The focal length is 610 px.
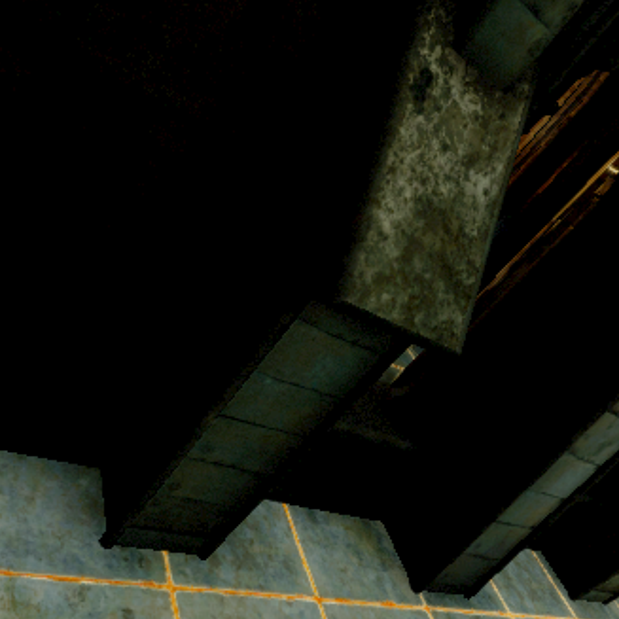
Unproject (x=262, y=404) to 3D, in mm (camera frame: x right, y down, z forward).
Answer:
(-237, 460, 2858)

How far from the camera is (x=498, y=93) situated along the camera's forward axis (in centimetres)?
276

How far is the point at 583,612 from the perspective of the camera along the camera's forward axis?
6.09 metres

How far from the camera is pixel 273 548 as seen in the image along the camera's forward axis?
3990mm

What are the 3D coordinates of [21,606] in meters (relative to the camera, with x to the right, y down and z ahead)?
(-1.35, 1.40, 2.60)

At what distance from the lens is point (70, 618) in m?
2.71

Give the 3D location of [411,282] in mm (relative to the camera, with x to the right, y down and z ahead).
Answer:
(392, -95, 2495)

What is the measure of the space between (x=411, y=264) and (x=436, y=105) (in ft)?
2.06

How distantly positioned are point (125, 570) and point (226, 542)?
0.79 meters

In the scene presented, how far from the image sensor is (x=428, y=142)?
2516mm

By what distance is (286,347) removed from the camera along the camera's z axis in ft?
8.79

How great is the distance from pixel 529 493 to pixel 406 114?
3.10 meters

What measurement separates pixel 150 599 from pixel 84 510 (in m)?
0.62

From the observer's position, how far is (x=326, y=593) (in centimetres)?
398

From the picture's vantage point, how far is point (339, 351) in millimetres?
2805

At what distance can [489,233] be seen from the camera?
2.77m
